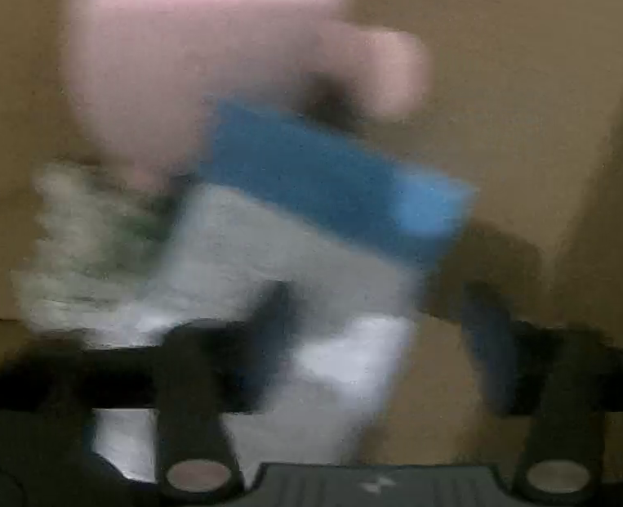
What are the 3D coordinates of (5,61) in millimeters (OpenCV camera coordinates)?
(-82, -46, 135)

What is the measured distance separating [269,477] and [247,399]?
1.11 inches

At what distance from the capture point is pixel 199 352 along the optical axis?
90 mm

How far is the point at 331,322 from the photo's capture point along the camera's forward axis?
134 mm

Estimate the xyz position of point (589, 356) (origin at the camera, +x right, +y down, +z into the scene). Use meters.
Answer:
(0.040, 0.017, 0.080)

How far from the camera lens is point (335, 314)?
13.3 cm

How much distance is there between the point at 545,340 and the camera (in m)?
0.09

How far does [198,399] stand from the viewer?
7.7 centimetres

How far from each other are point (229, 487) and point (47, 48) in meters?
0.13

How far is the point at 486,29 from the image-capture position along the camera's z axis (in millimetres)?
181

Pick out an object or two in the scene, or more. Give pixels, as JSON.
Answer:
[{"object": "flat blue-and-white printed packet", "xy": [322, 243]}]

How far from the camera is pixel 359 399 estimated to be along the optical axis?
0.13m

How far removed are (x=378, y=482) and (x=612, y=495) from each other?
25 millimetres

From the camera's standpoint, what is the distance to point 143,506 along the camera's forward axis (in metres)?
0.06

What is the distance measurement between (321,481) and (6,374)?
49mm
